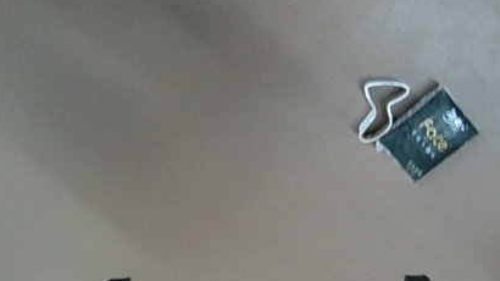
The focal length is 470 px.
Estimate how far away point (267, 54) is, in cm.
43.3
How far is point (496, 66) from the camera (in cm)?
41.8
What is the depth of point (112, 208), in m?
0.483
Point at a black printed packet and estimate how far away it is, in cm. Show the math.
Position in the image: (434, 130)
Edge pixels: (395, 159), (459, 108)
Size in the image = √((459 − 395)² + (159 − 108)²) = 82 px
Physical size ≈ 7.1 cm
Distance from the camera = focal length × physical size / size in the image = 470 × 7.1 / 82 = 40.7 cm
